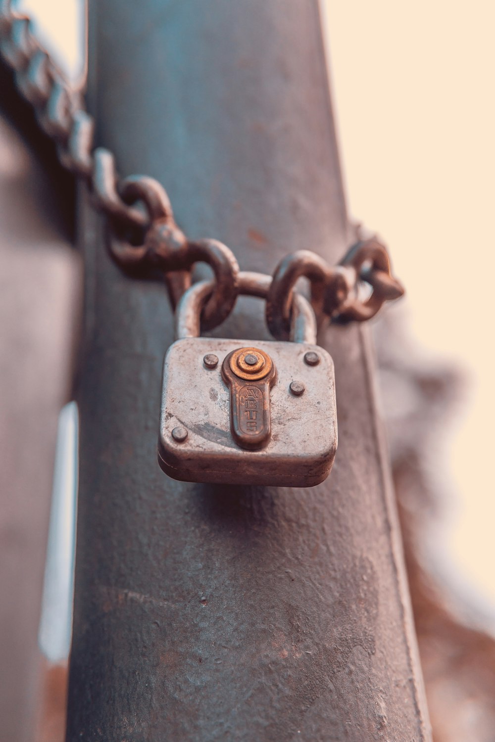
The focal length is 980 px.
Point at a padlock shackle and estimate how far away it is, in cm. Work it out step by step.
Location: (245, 289)
Edges: (178, 303), (313, 311)
Apparent size = √((313 − 178)² + (311 − 303)²) = 135 px
True size ≈ 4.0 cm
Distance from the camera = focal length × true size / apparent size = 980 × 4.0 / 135 = 29.0 cm
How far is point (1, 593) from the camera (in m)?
0.328
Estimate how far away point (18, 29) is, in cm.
33.9
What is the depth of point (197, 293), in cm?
28.6
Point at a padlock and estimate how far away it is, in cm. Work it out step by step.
Location: (247, 400)
Edges: (189, 289), (291, 485)
Apparent size = √((291 − 189)² + (485 − 289)²) = 221 px
True size ≈ 5.9 cm
Distance from the camera = focal length × true size / apparent size = 980 × 5.9 / 221 = 26.2 cm
